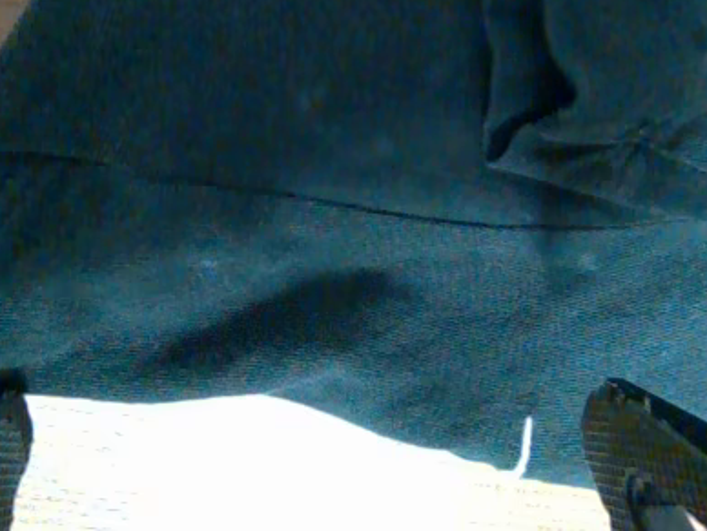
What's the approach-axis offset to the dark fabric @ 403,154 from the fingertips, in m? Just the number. 0.034
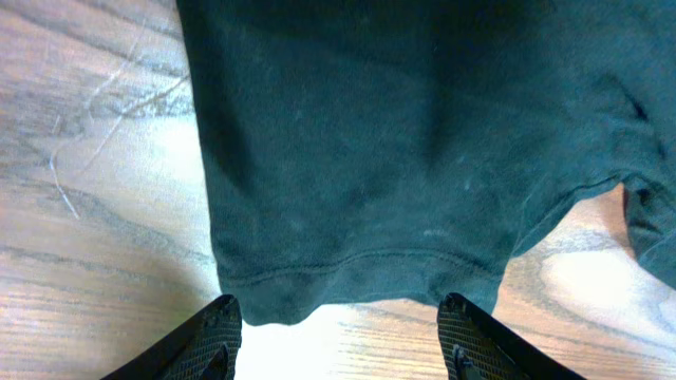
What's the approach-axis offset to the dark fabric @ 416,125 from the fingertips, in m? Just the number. 0.041
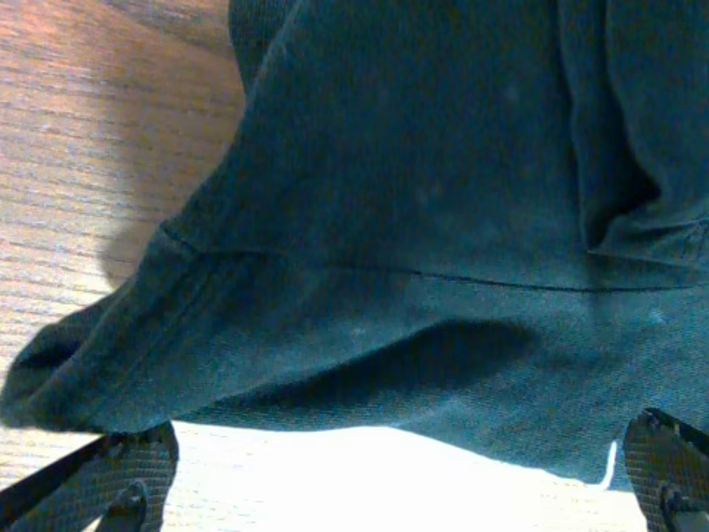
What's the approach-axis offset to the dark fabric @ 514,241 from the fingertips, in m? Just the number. 0.033
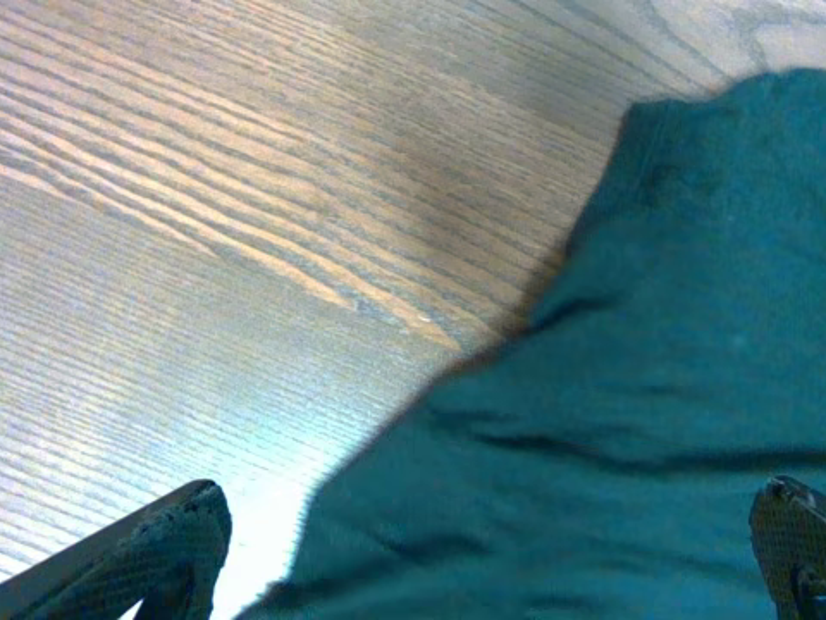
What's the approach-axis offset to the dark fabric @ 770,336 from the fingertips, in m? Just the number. 0.213
